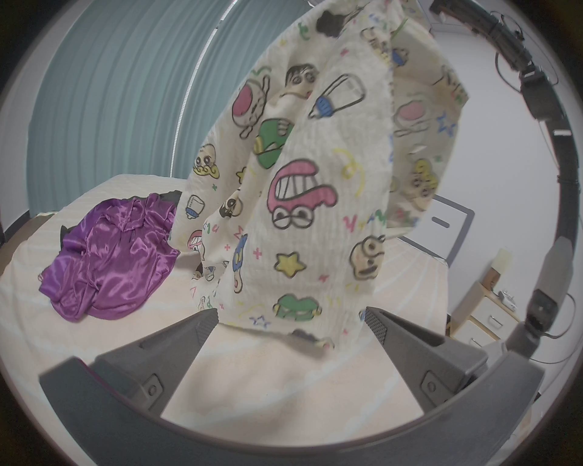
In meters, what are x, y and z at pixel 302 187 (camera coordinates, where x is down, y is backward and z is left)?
(-0.029, -0.097, -0.008)

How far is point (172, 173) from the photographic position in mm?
1099

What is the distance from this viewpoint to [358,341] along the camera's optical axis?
0.212 metres

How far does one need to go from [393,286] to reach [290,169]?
0.471 m

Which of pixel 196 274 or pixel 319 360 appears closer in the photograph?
pixel 319 360

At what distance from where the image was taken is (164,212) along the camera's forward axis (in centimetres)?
27.2

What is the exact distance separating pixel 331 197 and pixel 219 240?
0.144 m

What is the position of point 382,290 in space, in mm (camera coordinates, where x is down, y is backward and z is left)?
(151, -364, -242)

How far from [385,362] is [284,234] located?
10.23 inches

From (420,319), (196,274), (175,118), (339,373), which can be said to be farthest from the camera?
(175,118)

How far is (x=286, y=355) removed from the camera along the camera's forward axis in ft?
0.562

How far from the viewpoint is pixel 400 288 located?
39.7 cm

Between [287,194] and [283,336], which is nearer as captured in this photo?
[287,194]

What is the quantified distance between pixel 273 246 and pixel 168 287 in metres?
0.219

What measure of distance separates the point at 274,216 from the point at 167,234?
281 mm

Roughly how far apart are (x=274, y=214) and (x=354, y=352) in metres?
0.237

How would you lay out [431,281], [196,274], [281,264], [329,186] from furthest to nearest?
[431,281] > [196,274] > [281,264] > [329,186]

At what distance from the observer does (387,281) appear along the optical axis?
1.365 feet

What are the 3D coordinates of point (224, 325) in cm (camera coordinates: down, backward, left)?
(12.8, -18.7, 9.0)

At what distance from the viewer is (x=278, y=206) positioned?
105 mm

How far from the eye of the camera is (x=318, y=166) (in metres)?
0.090

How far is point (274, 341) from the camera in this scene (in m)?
0.188

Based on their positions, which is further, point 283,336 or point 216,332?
point 283,336
